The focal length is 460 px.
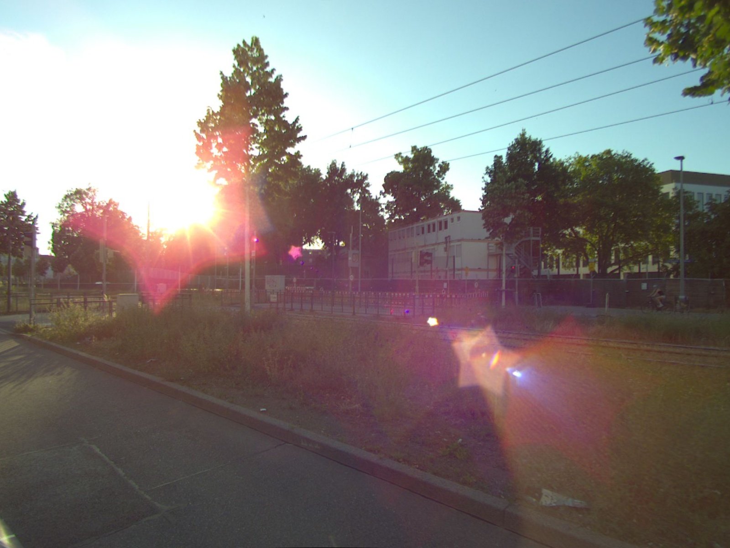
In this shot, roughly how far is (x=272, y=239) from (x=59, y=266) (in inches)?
1287

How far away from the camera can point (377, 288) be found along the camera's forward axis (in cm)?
4442

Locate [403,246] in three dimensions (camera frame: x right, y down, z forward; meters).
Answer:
(4.68, -3.25, 56.85)

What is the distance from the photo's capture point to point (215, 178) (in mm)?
9746

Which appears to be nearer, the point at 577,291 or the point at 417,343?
the point at 417,343

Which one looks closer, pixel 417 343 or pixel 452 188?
pixel 417 343

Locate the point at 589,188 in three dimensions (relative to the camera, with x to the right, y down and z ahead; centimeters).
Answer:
(2774, -1033, 5894)

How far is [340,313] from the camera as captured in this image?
23.2 metres

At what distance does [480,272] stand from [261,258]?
4172 cm

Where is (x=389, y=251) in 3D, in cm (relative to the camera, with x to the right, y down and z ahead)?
(321, -291, 6067)

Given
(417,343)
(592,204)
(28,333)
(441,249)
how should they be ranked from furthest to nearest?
(592,204)
(441,249)
(28,333)
(417,343)

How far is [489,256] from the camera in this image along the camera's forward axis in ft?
150

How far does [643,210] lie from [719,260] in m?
27.1

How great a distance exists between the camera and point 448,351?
9.07m

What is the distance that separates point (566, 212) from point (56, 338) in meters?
54.1

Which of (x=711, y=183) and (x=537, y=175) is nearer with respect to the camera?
(x=537, y=175)

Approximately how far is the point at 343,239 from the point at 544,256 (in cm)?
3097

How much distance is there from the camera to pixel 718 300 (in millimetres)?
31045

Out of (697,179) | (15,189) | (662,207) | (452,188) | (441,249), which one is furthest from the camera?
(697,179)

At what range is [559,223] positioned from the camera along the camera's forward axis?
54.4 m

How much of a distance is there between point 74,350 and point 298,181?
19.1ft

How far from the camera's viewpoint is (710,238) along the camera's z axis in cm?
3256

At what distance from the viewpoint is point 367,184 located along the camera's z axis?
59816 millimetres
